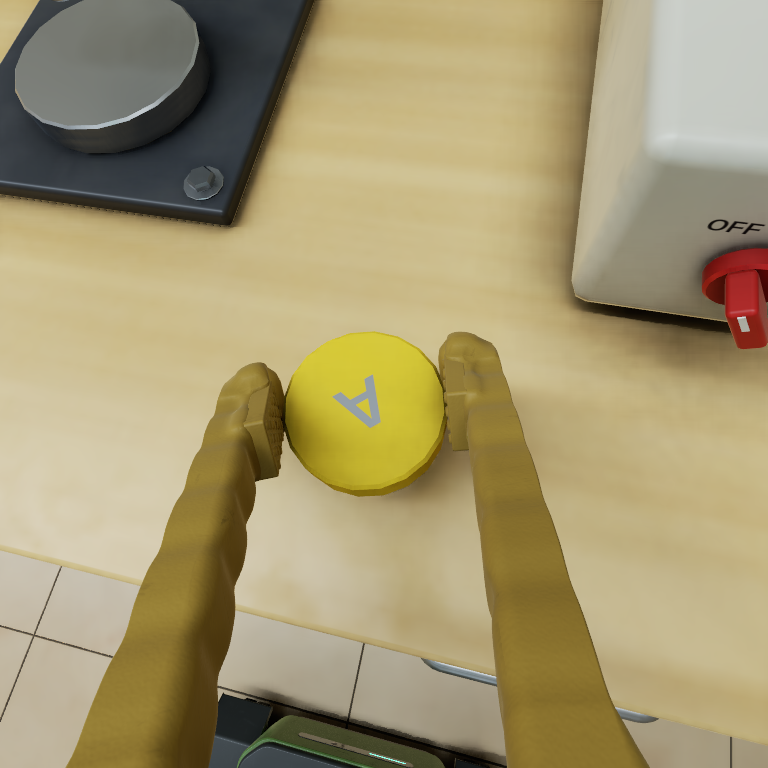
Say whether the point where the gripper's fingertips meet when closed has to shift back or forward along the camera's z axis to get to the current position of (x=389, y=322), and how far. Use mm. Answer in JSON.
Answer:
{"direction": "forward", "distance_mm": 66}

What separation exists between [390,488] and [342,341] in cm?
5.1

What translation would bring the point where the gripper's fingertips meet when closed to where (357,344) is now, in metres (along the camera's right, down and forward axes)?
(-0.002, -0.014, 0.001)

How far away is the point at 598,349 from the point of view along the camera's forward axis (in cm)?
22.7

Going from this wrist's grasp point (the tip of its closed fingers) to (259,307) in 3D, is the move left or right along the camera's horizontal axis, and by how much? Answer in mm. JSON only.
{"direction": "left", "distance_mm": 52}

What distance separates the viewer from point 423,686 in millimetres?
977

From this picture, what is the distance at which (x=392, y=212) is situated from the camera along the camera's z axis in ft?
0.853

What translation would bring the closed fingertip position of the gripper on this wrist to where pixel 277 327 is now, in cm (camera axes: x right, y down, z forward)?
(-4.3, -2.7, 7.0)

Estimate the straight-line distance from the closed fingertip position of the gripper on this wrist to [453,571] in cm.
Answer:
8.4

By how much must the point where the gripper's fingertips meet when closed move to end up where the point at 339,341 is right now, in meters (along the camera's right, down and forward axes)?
(-0.008, -0.015, 0.002)

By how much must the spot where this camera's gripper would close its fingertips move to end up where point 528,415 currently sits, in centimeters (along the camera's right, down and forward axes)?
(6.8, 1.3, 4.6)

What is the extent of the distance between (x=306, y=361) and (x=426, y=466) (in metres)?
0.053

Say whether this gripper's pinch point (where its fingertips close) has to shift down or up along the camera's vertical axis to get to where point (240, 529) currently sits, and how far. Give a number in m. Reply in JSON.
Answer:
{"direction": "down", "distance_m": 0.030}

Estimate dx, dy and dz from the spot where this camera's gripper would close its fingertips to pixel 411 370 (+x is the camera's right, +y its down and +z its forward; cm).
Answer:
(1.6, -0.5, -0.4)

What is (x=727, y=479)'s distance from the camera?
8.04 inches

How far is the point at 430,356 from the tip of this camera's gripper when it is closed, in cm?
6.6

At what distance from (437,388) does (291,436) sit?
49 millimetres

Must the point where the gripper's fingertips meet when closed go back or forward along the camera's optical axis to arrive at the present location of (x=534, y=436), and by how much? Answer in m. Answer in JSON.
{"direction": "forward", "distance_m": 0.043}

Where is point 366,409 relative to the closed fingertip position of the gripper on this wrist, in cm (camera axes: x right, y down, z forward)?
(0.2, 0.8, -0.7)

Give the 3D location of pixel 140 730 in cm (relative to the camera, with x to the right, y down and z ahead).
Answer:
(-3.0, 4.2, 6.3)
